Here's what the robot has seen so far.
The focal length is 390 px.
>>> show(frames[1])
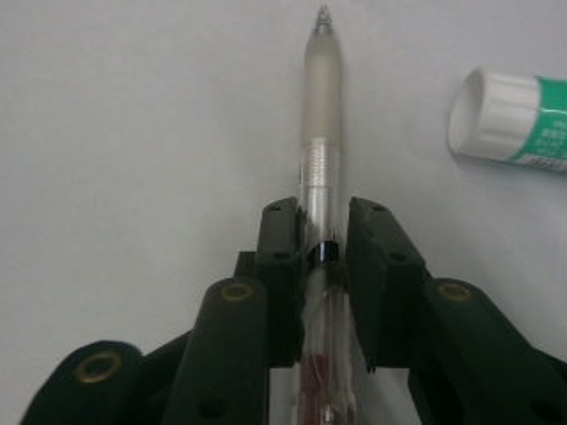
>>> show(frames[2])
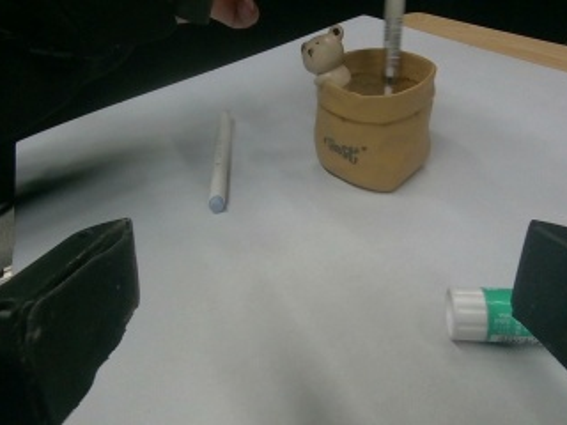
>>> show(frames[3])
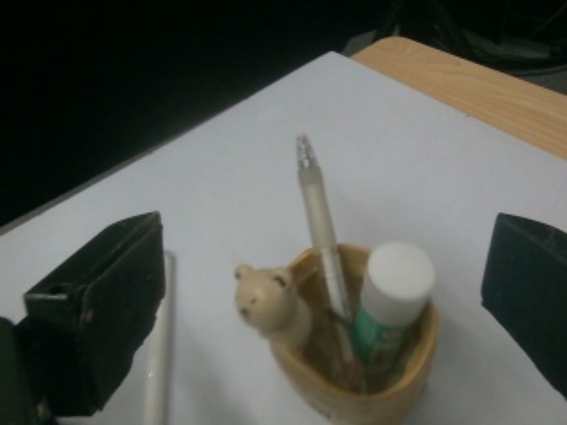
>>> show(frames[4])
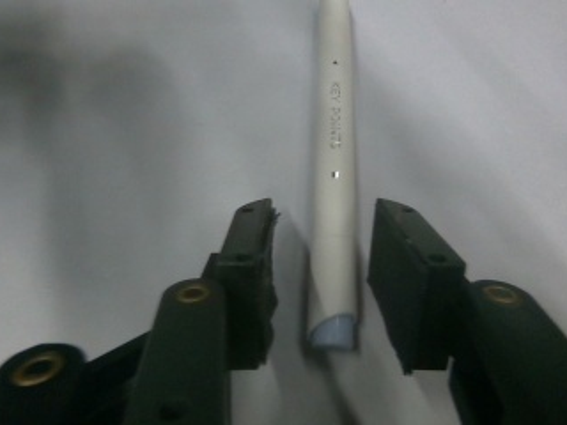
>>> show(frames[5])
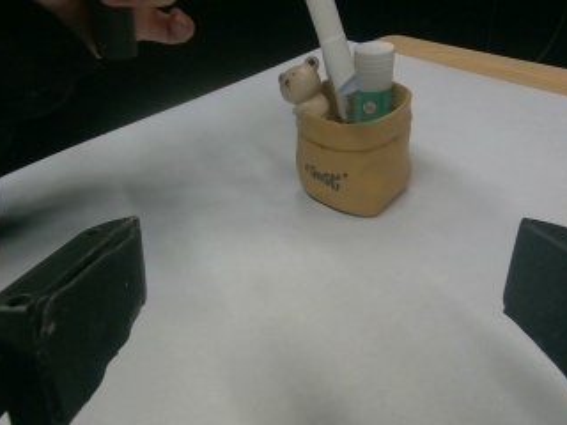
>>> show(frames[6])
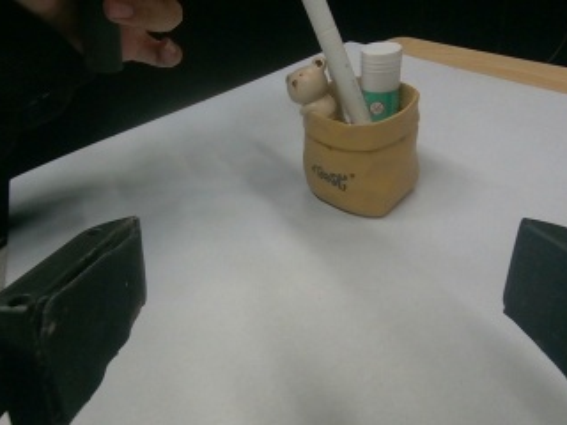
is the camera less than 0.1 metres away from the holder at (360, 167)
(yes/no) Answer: No.
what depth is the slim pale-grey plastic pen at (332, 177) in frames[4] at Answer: Close to 0.11 metres.
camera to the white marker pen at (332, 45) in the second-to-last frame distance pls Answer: It's 0.24 metres away.
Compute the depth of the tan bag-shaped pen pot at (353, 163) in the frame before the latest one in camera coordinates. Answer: Depth: 0.25 metres.
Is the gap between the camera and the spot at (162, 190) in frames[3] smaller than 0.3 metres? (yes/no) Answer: No.
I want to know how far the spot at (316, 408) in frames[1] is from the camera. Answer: The camera is 0.08 metres from the spot at (316, 408) in frames[1].
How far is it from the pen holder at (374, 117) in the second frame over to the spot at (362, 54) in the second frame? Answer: Around 0.07 metres.
